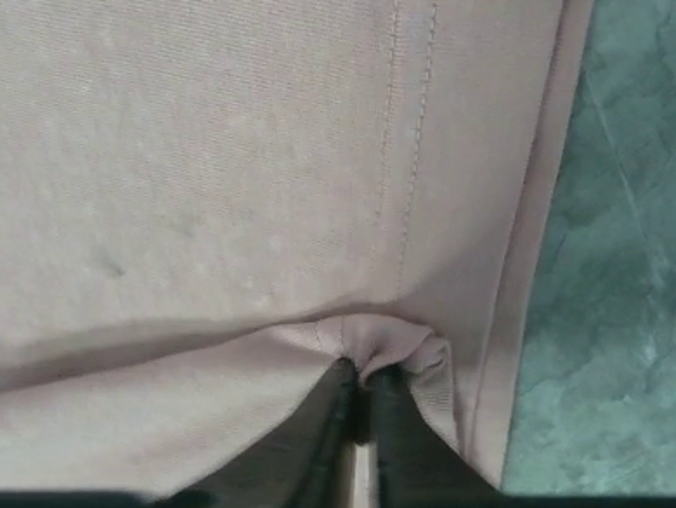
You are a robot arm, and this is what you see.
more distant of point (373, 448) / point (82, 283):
point (82, 283)
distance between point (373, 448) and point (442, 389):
0.061m
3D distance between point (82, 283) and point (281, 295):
0.052m
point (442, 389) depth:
0.153m
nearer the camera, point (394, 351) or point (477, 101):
point (477, 101)
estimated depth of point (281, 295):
0.157m
